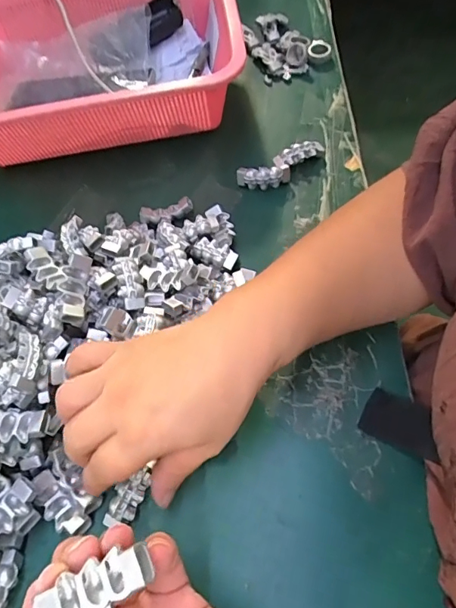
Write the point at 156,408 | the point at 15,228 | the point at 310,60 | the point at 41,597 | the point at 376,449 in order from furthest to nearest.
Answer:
the point at 310,60
the point at 15,228
the point at 376,449
the point at 156,408
the point at 41,597

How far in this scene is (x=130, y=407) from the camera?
0.24 m

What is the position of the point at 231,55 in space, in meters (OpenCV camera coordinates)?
(0.003, -0.222, 0.391)

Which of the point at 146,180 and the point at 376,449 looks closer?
the point at 376,449

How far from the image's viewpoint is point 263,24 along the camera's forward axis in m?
0.51

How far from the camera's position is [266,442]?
31.6 cm

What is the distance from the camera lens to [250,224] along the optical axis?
39.6 centimetres

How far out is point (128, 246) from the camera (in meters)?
0.36

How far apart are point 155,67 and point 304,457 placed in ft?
1.36

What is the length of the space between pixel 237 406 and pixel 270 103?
1.190 ft

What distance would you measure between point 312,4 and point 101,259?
1.411 ft

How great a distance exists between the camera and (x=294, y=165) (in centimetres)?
42.3

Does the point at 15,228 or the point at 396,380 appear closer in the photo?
the point at 396,380

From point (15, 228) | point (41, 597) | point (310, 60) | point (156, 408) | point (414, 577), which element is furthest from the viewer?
point (310, 60)

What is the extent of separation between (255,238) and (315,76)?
0.747 ft

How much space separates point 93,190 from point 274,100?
218 millimetres

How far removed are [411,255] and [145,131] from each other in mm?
286

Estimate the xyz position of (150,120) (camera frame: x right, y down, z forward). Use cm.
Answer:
(-7.4, -17.6, 42.0)

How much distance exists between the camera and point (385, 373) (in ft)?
1.08

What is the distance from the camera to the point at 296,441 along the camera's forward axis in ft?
1.03

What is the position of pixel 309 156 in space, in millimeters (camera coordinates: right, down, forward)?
(77, -140, 422)

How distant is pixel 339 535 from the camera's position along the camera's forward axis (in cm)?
28.5
